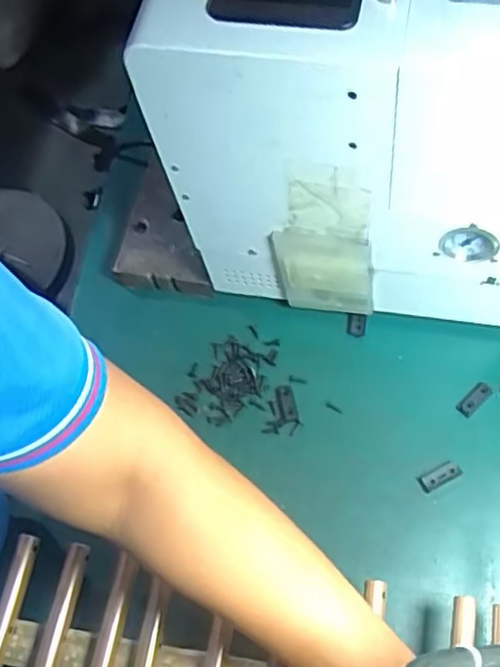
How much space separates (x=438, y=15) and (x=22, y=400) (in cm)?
31.8

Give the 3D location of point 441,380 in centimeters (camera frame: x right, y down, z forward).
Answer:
(18.3, 4.5, 57.6)

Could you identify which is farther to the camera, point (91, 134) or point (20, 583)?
point (91, 134)

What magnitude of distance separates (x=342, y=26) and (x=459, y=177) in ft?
0.44

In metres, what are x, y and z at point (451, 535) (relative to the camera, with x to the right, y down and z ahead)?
(0.174, 0.174, 0.506)

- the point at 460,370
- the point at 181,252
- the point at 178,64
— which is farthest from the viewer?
the point at 181,252

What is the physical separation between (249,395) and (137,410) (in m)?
0.28

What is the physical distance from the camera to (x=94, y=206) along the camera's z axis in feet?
6.33

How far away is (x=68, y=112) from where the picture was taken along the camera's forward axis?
2.24 m

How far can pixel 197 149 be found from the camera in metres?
0.47

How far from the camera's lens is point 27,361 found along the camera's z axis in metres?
0.27

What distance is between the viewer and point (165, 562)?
13.41 inches

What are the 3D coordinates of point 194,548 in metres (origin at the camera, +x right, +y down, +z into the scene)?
(-0.030, 0.118, 0.335)

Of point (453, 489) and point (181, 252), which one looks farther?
point (181, 252)

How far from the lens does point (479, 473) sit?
20.78 inches

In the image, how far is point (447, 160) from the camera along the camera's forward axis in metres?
0.45

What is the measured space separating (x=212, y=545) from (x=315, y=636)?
0.08 metres

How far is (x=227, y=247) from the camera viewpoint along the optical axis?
570 millimetres

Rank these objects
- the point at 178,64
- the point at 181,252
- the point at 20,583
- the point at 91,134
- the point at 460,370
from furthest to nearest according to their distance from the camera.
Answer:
the point at 91,134 > the point at 181,252 > the point at 460,370 > the point at 20,583 > the point at 178,64

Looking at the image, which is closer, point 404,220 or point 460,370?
point 404,220

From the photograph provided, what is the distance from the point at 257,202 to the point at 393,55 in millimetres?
158

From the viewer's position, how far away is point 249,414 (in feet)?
1.95

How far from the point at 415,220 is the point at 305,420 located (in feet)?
0.69
